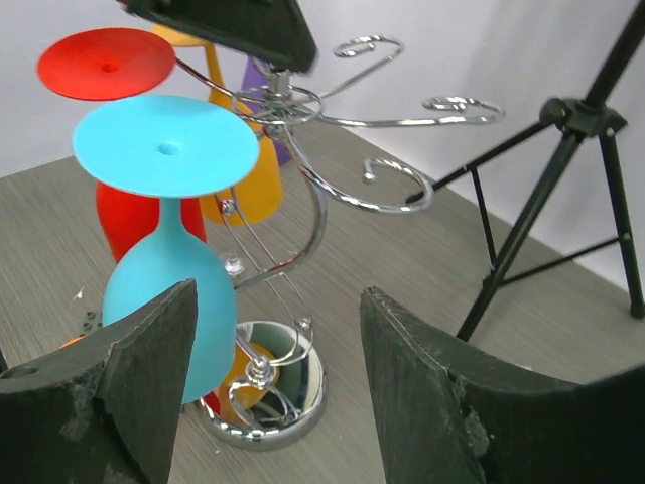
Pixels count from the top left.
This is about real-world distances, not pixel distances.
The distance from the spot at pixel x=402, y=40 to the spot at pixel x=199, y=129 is 68.2 cm.
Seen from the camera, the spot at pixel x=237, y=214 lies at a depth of 36.2 cm.
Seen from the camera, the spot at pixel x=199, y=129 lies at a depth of 19.1 cm.
